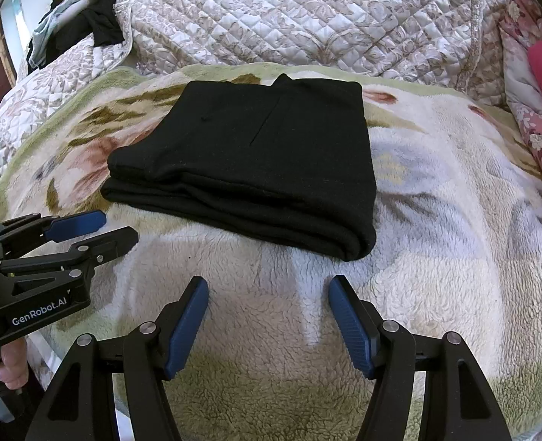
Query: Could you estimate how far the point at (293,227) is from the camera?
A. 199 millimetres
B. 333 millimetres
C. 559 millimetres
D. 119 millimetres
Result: D
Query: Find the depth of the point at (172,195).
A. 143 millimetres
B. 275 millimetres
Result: A
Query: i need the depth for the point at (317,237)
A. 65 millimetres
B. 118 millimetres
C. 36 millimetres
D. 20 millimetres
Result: B
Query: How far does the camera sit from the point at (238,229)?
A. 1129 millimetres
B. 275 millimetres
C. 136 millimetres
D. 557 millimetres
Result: C
